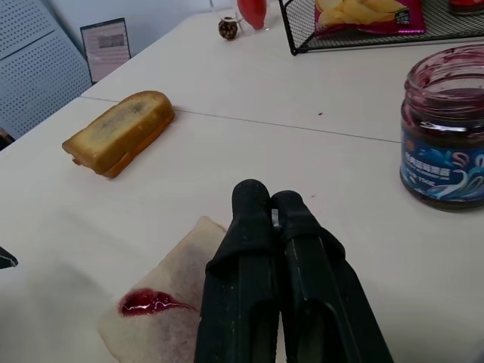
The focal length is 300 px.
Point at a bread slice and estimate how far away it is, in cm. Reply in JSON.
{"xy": [123, 131], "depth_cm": 36.5}
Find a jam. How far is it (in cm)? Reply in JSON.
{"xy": [442, 107], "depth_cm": 15.2}
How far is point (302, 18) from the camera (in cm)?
43.0
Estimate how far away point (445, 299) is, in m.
0.156
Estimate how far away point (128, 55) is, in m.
0.966
